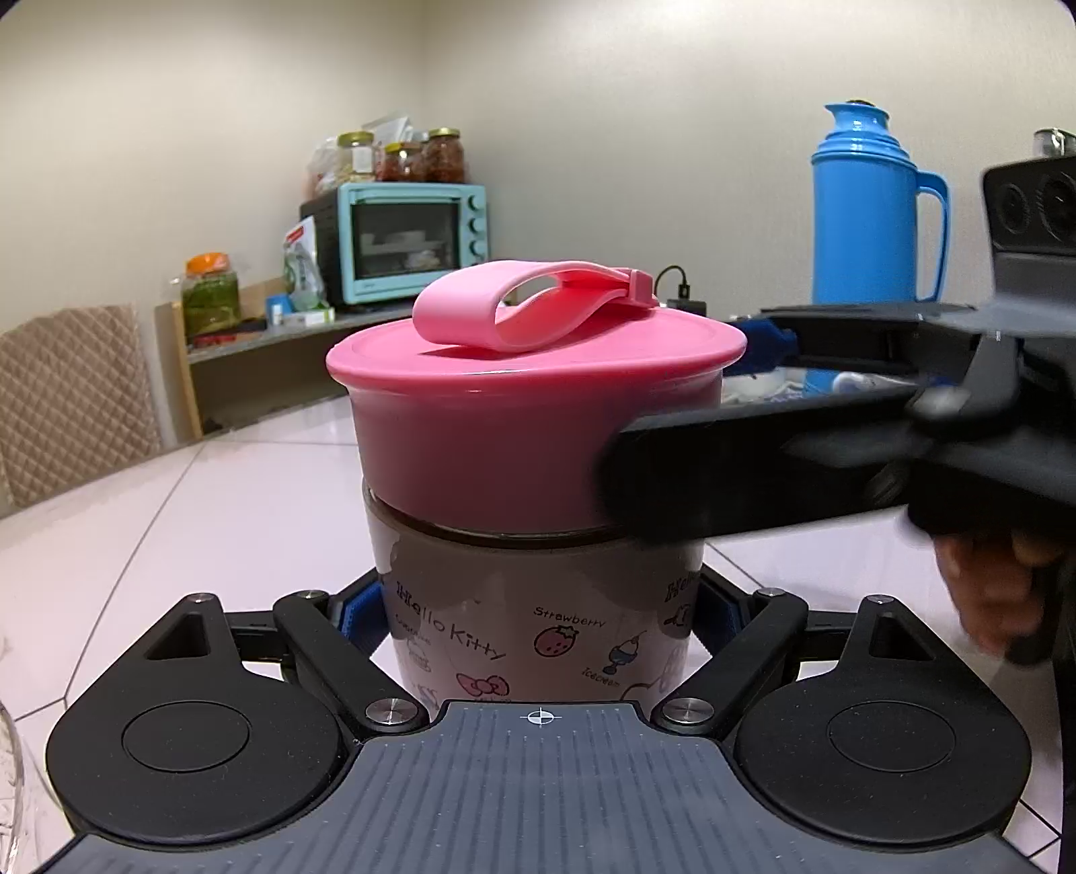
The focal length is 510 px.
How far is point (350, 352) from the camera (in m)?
0.090
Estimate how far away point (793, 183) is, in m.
0.811
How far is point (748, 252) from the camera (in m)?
0.923
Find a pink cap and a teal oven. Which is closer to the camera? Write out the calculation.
Pink cap: pixel (487, 411), depth ≈ 7.3 cm
Teal oven: pixel (387, 238), depth ≈ 112.6 cm
Comparison: 7.3 < 112.6
Closer: pink cap
